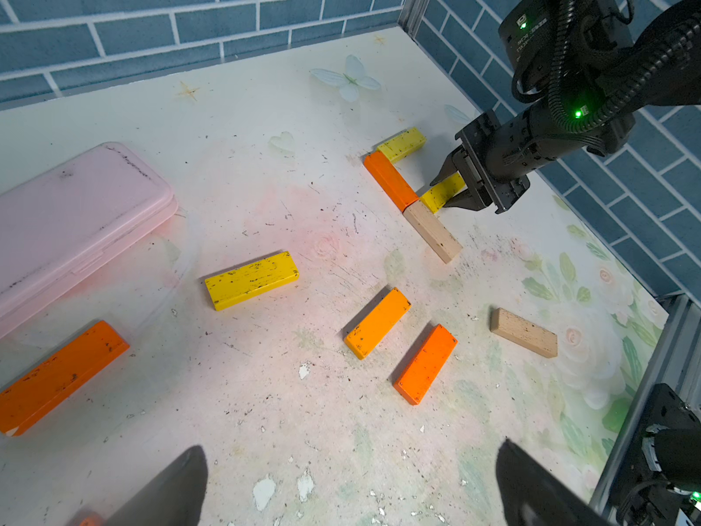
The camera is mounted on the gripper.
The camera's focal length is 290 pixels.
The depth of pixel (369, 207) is 40 cm.
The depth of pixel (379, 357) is 32 cm.
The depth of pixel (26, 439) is 22 cm.
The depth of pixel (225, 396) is 26 cm.
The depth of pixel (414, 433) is 29 cm.
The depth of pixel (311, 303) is 32 cm.
